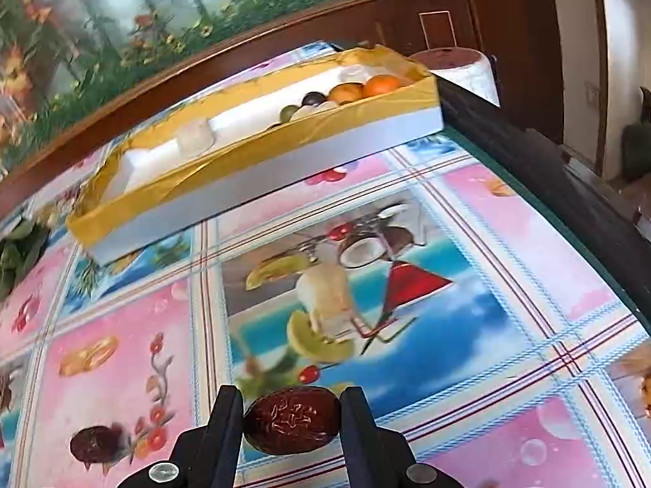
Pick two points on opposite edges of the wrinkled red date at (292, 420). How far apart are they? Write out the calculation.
Real size ≈ 2.1 cm
Edges: (288, 386), (296, 454)
Apparent size = √((296 − 288)² + (454 − 386)²) = 68 px
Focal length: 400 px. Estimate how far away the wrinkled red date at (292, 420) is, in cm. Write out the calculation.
Depth = focal length × real size ÷ apparent size = 400 × 2.1 ÷ 68 = 12.4 cm
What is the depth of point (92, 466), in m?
0.174
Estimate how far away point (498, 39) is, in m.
0.966
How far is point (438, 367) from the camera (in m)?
0.147
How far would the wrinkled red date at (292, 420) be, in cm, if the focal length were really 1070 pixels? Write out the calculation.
Depth = focal length × real size ÷ apparent size = 1070 × 2.1 ÷ 68 = 33.0 cm
